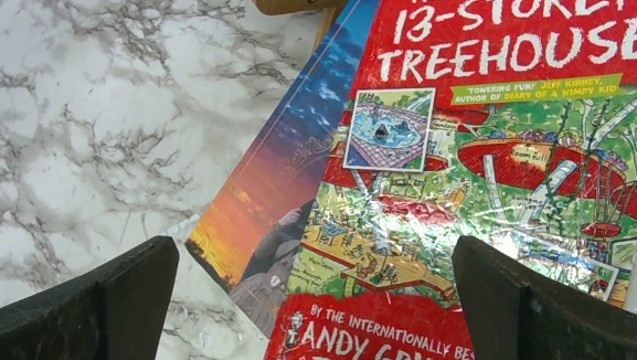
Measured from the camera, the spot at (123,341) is 11.1 centimeters away.
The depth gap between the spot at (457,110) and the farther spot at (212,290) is 18.1 centimeters.
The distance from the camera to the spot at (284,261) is 24.0 centimeters.
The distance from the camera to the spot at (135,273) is 11.7 centimeters.
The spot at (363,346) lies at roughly 19.0 centimeters from the camera.
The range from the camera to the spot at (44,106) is 52.3 centimeters.
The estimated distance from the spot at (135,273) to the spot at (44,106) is 48.8 centimeters.
